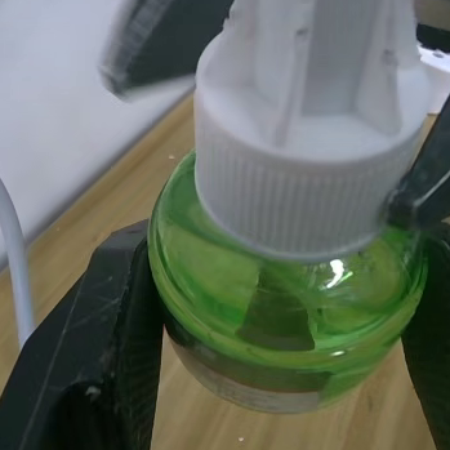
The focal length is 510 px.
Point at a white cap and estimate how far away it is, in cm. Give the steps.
Location: (313, 96)
Endpoints: (197, 70), (423, 70)
Size in the image = 423 - 197 = 226 px
Physical size ~ 2.5 cm
Distance = focal length * physical size / size in the image = 510 * 2.5 / 226 = 5.6 cm
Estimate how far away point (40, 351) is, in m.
0.062
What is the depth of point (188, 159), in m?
0.075
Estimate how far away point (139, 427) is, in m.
0.066
